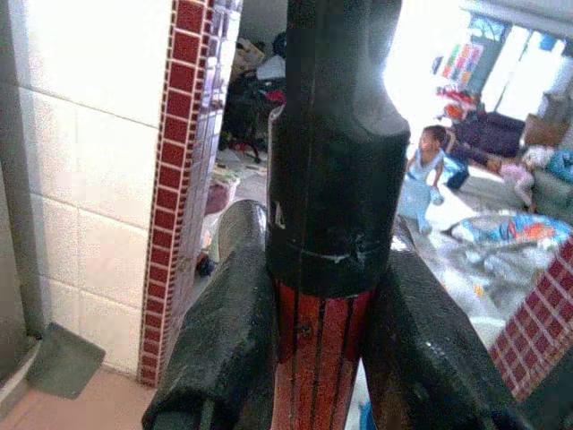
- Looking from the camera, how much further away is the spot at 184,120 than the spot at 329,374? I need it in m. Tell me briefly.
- About 0.589m.
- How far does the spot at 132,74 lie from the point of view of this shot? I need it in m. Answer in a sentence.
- It's roughly 0.652m from the lens.
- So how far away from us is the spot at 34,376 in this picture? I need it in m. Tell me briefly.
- 0.917m or so.
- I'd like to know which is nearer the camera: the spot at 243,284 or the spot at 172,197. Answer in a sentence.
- The spot at 243,284 sits closer.
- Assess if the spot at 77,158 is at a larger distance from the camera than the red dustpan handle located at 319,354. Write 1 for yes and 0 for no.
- 1
